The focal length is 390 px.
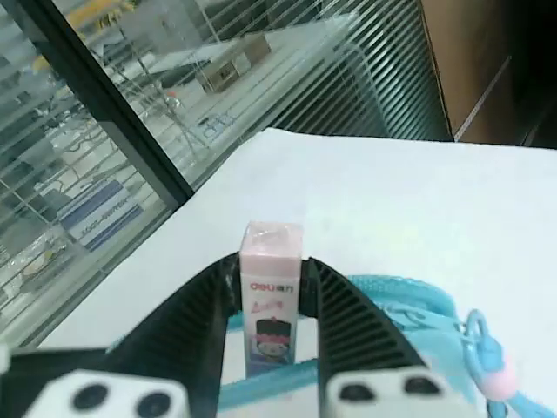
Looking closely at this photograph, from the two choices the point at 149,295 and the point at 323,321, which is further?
the point at 149,295

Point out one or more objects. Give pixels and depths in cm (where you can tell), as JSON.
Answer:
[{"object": "pouch", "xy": [408, 305]}, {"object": "small eraser", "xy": [271, 291], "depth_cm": 13.1}]

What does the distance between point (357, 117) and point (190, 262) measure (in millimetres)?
513

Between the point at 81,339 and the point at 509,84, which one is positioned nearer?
the point at 81,339

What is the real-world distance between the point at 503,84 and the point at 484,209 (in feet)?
3.216

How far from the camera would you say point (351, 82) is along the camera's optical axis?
2.606ft

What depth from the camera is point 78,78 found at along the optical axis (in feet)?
1.642

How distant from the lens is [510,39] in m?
1.106

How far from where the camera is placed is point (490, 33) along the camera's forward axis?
1.031m

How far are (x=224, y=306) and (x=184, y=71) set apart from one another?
54.4 centimetres

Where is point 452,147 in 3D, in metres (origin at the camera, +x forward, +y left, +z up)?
(0.430, -0.180, 0.067)

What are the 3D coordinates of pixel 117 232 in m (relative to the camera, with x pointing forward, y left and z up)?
(0.600, 0.259, -0.036)

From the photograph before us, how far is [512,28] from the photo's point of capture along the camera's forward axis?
43.16 inches

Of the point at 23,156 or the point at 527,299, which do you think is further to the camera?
the point at 23,156

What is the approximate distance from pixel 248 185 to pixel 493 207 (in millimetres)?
309

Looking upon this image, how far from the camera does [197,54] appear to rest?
0.595 metres

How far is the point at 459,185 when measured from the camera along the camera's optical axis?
39.2 centimetres

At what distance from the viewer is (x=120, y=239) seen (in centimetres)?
60.3
